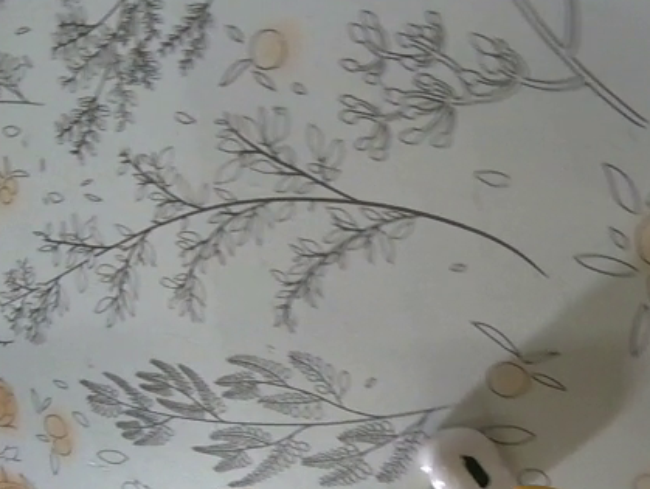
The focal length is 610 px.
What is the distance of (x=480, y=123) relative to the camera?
12.0 centimetres

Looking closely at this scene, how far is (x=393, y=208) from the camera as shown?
13.1 centimetres

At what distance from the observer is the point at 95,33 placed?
163 millimetres

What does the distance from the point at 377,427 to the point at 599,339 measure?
0.054 metres

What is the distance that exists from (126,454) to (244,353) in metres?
0.055

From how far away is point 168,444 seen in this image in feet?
0.554

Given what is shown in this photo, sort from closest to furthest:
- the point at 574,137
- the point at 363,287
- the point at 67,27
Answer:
1. the point at 574,137
2. the point at 363,287
3. the point at 67,27

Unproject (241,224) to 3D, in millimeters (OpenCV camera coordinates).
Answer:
(-20, -5, 149)

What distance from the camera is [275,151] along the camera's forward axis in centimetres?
14.3

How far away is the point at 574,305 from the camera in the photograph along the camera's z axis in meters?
0.115

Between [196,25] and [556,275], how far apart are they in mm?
100

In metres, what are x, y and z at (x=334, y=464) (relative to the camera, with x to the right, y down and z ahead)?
(0.002, 0.054, 0.145)

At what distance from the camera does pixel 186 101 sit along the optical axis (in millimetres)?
153

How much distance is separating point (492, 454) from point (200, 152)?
0.320 ft

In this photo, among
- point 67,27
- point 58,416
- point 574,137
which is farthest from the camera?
point 58,416

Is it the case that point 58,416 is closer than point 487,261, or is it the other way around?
point 487,261

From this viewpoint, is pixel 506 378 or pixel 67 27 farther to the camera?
pixel 67 27

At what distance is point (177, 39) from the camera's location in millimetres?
152

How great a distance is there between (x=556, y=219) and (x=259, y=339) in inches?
2.99

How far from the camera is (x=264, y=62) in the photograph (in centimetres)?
14.2

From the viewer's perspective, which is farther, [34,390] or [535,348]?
[34,390]

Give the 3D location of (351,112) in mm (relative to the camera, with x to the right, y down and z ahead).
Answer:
(6, -28, 133)

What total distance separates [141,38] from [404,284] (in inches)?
3.52
